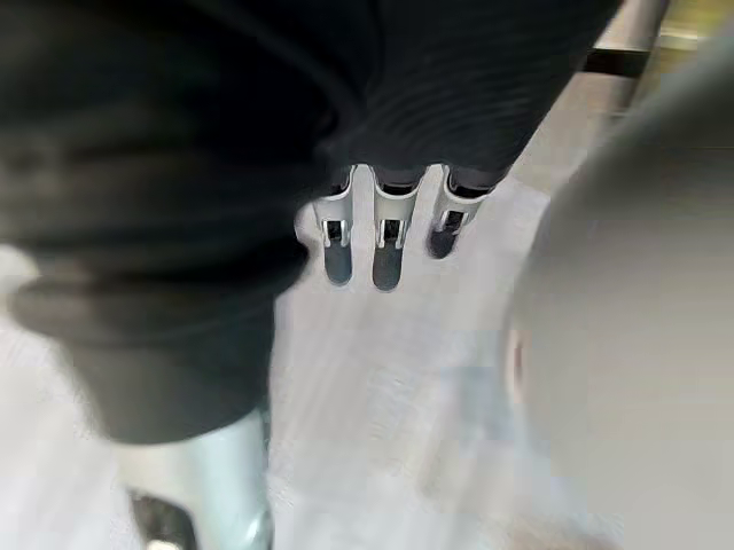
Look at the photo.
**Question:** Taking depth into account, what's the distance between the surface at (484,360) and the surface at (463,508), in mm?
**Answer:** 207

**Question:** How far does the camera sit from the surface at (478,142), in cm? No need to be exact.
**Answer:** 8

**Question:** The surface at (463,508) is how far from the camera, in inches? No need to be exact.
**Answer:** 19

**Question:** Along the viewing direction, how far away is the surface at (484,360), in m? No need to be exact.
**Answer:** 0.53

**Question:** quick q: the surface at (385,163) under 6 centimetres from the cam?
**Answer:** No

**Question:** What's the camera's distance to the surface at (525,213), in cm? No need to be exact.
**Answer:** 57

